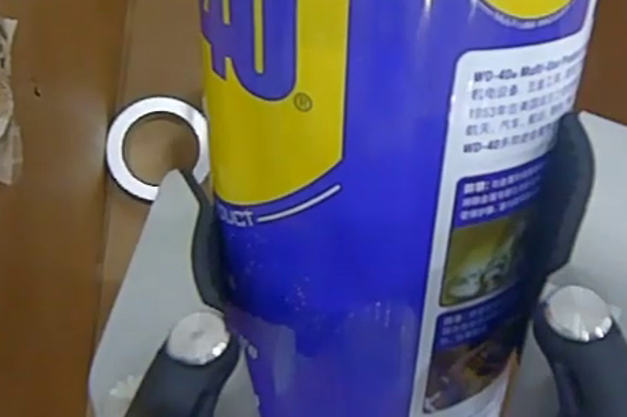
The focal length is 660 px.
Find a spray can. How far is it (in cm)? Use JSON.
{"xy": [397, 25], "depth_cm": 8.5}
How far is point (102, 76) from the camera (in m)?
0.289
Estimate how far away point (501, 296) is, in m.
0.112
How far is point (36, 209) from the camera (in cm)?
22.2
